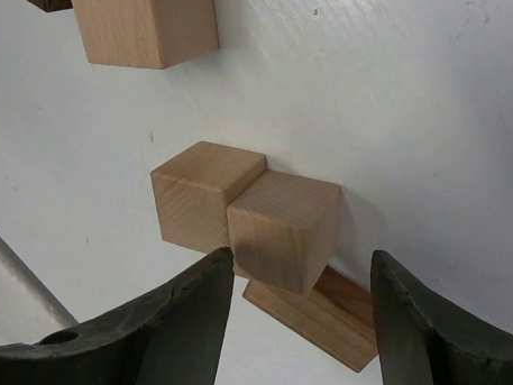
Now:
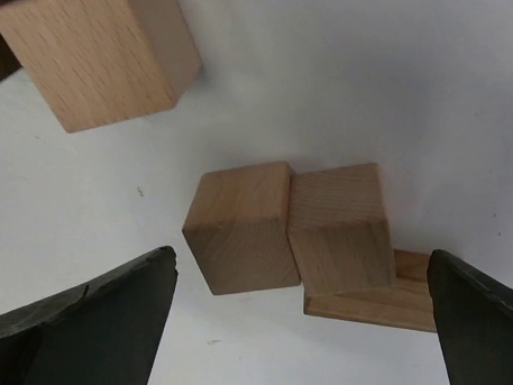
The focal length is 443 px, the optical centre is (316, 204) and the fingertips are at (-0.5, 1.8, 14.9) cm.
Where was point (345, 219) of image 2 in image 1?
[275, 217]
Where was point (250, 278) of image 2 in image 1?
[191, 237]
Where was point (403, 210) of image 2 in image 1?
[351, 238]
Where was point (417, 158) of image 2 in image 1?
[374, 195]
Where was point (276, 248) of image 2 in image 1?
[215, 218]
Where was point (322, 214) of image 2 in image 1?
[262, 206]
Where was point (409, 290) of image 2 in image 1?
[331, 313]
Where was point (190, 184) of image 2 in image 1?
[188, 145]
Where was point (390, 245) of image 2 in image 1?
[317, 259]
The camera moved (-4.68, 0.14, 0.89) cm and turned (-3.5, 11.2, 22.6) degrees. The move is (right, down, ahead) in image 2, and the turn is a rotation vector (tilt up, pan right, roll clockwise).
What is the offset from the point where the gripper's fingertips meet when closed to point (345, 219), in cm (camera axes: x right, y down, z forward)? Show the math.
Match in image 1: (275, 217)
Lens distortion: small
Corrected for the turn = (275, 217) rotated by (3.5, -11.2, -22.6) degrees = (190, 223)
Parallax in x = 190 - 345 = -155 px
Pixels from centre = 190 - 316 = -126 px
Depth = (focal length * move right - pixels from centre * move ahead) / parallax = (443 * (-4.68) - (-126) * 0.89) / (-155) = (-2073.24 - (-112.14)) / (-155) = -1961.1 / (-155) = 12.7 cm
Right of the camera = (x - centre x) * depth / focal length = (345 - 316) * 12.7 / 443 = 0.8 cm
Down from the camera = (y - centre y) * depth / focal length = (219 - 204) * 12.7 / 443 = 0.4 cm
Offset = (right, down, depth) - fingertips = (0.8, 0.4, 12.7) - (-0.5, 1.8, 14.9) = (1.3, -1.4, -2.2) cm
Between the fingers? no
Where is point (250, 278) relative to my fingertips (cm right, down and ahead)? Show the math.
Match in image 1: (191, 237)
Lens distortion: small
Corrected for the turn = (191, 237) rotated by (3.5, -11.2, -22.6) degrees = (113, 278)
Parallax in x = 113 - 250 = -137 px
Pixels from centre = 113 - 316 = -203 px
Depth = (focal length * move right - pixels from centre * move ahead) / parallax = (443 * (-4.68) - (-203) * 0.89) / (-137) = (-2073.24 - (-180.67)) / (-137) = -1892.57 / (-137) = 13.8 cm
Right of the camera = (x - centre x) * depth / focal length = (250 - 316) * 13.8 / 443 = -2.1 cm
Down from the camera = (y - centre y) * depth / focal length = (278 - 204) * 13.8 / 443 = 2.3 cm
Offset = (right, down, depth) - fingertips = (-2.1, 2.3, 13.8) - (-0.5, 1.8, 14.9) = (-1.6, 0.5, -1.1) cm
Between the fingers? yes
